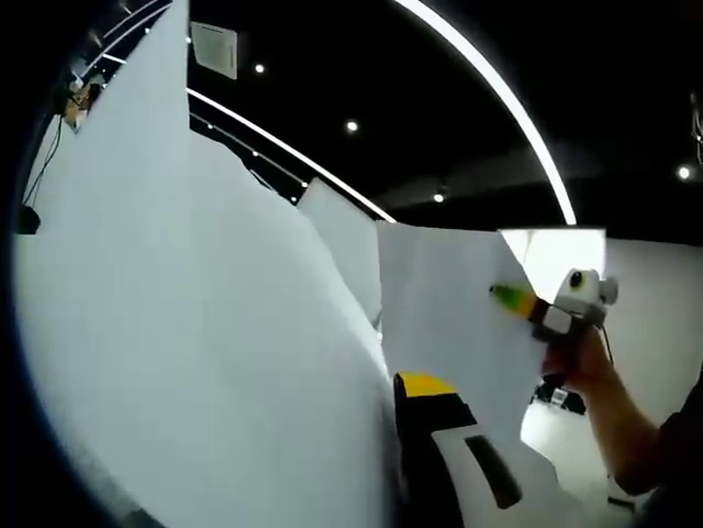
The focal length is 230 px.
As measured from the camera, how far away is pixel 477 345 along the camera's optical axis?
185 mm

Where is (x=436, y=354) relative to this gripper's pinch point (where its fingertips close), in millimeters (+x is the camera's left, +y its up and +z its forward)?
(-58, -28, 62)

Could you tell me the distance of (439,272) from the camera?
19.7 centimetres

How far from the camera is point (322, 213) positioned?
1.31 m

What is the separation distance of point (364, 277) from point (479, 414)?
1.38m

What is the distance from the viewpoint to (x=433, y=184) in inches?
128.22

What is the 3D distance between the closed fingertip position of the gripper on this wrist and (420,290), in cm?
8.8

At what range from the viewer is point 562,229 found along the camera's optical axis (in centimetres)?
220.2

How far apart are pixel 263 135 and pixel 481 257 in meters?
5.00

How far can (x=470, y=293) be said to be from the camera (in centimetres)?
19.2

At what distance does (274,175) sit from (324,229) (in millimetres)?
4895

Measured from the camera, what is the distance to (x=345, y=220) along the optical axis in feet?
4.60

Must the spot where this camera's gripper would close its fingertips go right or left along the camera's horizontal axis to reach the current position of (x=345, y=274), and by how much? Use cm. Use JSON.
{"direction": "left", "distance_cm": 16.9}

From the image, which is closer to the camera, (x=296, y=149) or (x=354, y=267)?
(x=354, y=267)

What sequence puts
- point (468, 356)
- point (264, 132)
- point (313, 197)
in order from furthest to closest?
1. point (264, 132)
2. point (313, 197)
3. point (468, 356)

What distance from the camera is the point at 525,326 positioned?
187 millimetres

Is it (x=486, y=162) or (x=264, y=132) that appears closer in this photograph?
(x=486, y=162)

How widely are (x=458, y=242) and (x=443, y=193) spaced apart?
3404 millimetres

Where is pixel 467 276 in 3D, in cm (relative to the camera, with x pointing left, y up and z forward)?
(-8.4, -1.0, 19.4)

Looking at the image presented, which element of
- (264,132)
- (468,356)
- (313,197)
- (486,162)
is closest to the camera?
(468,356)

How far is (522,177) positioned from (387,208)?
9.192ft

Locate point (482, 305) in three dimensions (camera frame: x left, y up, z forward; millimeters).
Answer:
(-99, -36, 191)

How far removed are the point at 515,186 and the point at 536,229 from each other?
0.72 m

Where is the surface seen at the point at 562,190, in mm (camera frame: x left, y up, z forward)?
(-1835, 713, 1584)

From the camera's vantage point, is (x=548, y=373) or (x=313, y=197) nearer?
(x=548, y=373)

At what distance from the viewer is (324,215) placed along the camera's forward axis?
4.315ft

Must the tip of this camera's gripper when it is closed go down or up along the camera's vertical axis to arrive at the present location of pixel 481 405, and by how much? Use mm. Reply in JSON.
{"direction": "down", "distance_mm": 87}
